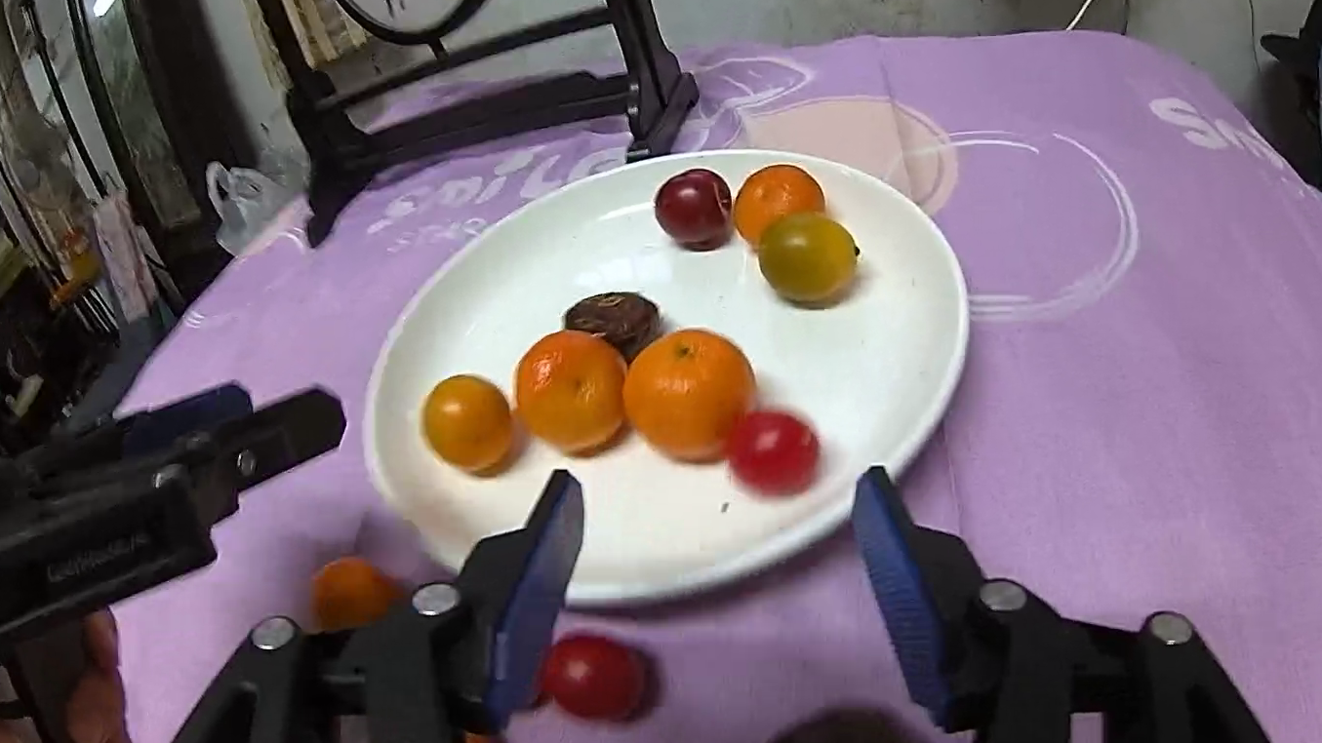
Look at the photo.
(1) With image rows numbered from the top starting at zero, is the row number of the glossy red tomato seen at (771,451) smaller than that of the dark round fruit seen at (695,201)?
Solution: No
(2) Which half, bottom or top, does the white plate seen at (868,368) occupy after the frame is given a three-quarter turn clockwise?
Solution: Top
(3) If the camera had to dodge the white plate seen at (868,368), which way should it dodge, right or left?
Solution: Left
